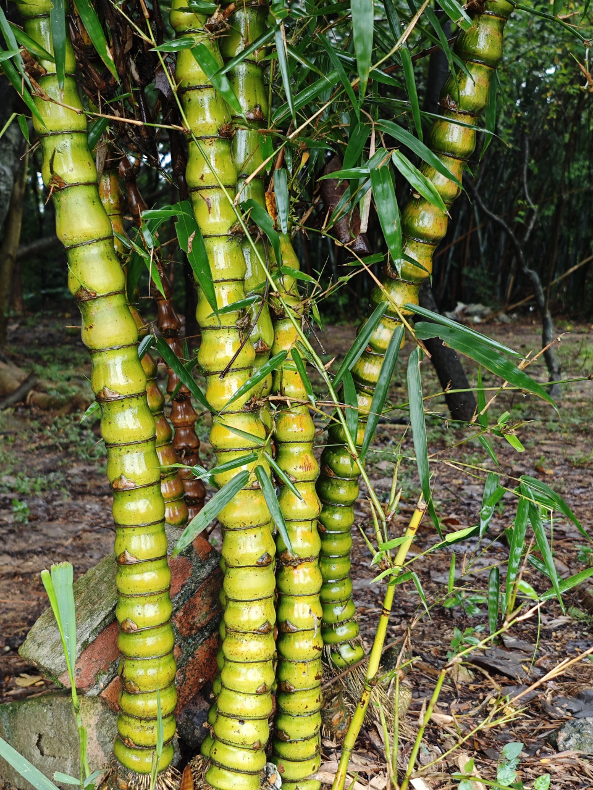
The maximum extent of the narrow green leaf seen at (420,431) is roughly 6.6 inches.
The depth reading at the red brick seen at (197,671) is 41.5 inches.
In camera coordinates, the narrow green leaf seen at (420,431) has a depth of 33.5 inches.
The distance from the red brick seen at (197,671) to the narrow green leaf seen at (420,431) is 15.6 inches.
